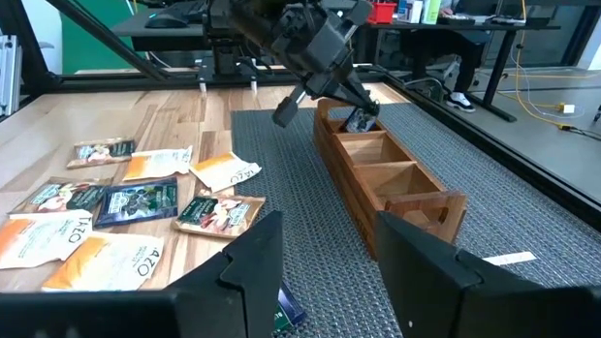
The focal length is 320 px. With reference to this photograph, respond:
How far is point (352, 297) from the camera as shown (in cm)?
24.3

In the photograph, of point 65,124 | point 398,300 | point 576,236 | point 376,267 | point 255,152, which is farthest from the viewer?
point 65,124

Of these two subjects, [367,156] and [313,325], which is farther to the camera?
[367,156]

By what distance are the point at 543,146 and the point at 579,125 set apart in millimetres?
722

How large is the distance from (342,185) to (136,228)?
0.215m

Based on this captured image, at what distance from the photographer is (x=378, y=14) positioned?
2.176 m

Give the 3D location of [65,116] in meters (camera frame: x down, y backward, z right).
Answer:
(-0.089, -0.533, -0.401)

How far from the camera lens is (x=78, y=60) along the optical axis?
2476mm

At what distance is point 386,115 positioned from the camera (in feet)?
1.870

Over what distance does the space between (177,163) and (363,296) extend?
0.285 meters

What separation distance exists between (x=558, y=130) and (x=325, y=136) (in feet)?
9.885

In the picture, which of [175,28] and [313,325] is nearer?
[313,325]

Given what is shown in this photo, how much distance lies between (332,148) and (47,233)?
29.7cm

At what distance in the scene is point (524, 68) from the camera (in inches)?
157.30

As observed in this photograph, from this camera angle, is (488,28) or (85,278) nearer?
(85,278)

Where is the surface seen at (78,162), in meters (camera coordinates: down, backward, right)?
(-0.009, -0.404, -0.288)

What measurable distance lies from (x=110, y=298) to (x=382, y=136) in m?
0.381

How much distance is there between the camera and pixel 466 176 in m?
0.397

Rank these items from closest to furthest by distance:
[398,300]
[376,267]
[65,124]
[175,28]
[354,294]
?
[398,300] → [354,294] → [376,267] → [65,124] → [175,28]

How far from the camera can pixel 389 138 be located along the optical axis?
0.378 meters

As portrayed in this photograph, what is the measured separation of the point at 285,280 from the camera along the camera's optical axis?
0.841 feet

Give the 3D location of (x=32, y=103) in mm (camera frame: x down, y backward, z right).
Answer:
(-123, -581, -499)

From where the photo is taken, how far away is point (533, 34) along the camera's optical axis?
12.158 ft
